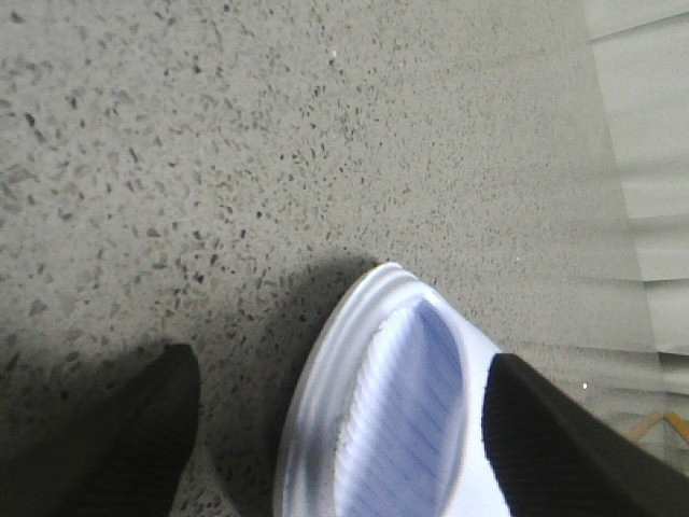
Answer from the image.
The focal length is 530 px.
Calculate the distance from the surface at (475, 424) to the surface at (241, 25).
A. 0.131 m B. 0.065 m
A. 0.131 m
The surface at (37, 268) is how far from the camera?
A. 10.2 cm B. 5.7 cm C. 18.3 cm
A. 10.2 cm
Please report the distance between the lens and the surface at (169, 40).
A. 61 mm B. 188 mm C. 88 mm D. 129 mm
D. 129 mm
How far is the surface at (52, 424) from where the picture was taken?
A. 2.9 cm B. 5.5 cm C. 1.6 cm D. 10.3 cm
D. 10.3 cm
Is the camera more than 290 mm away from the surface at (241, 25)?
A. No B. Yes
A. No
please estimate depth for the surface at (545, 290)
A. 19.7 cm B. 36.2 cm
B. 36.2 cm
